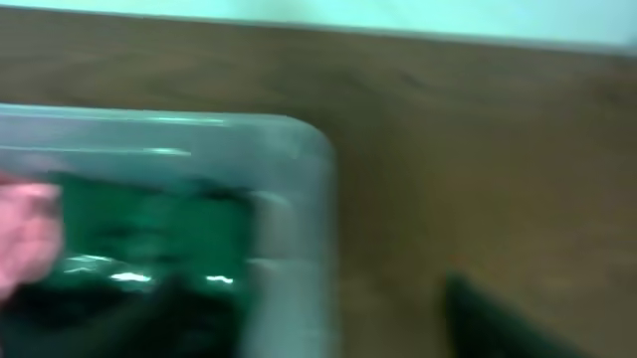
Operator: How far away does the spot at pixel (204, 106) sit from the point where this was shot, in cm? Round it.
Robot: 37 cm
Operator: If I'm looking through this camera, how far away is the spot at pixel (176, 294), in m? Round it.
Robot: 0.09 m
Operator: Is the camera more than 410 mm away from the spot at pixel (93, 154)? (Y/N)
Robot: N
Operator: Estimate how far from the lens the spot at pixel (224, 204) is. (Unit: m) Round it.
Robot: 0.27 m
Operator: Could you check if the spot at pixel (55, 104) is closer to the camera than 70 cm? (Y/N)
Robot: Y
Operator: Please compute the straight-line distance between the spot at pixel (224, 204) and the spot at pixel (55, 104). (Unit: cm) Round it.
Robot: 24 cm
